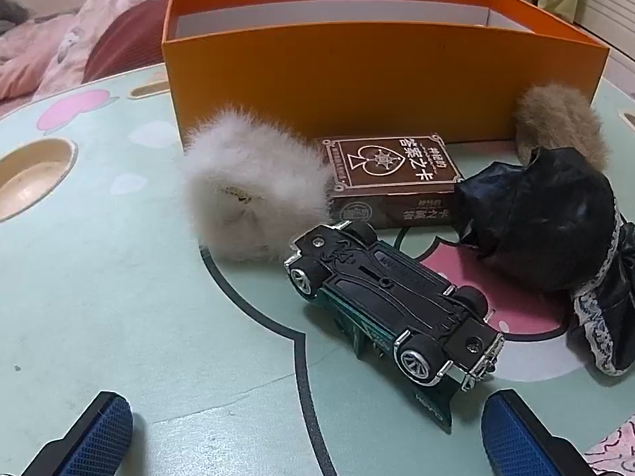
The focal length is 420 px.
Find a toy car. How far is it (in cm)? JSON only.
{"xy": [392, 301], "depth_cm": 11.0}
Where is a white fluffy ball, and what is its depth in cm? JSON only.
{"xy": [251, 190], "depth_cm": 12.5}
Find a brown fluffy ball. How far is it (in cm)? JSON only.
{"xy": [563, 119], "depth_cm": 15.9}
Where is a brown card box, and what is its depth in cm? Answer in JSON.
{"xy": [392, 183], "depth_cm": 15.0}
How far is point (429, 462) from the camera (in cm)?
10.4
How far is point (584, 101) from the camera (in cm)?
16.4
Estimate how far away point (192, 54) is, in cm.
13.6
